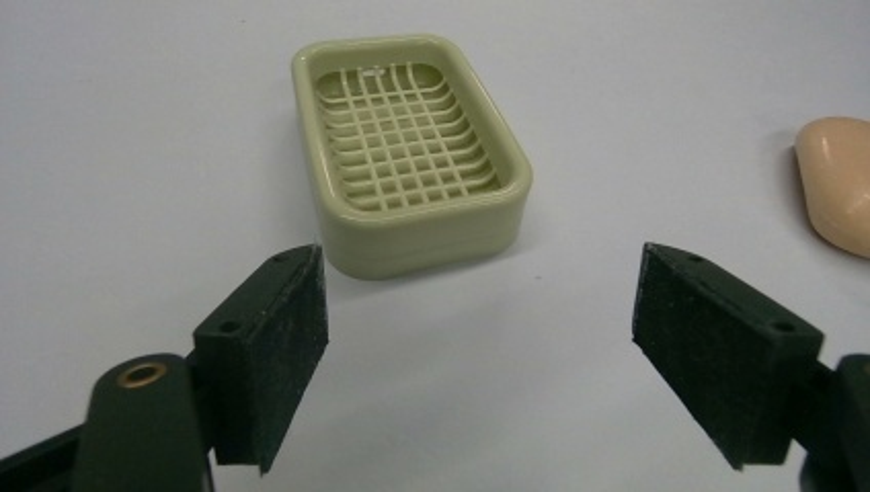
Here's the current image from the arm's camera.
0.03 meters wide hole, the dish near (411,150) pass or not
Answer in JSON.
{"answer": false}
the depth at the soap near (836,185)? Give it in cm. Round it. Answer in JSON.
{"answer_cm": 21}
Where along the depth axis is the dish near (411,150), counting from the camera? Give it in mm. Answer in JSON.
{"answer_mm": 204}
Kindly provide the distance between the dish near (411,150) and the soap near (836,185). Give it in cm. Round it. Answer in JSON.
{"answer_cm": 20}
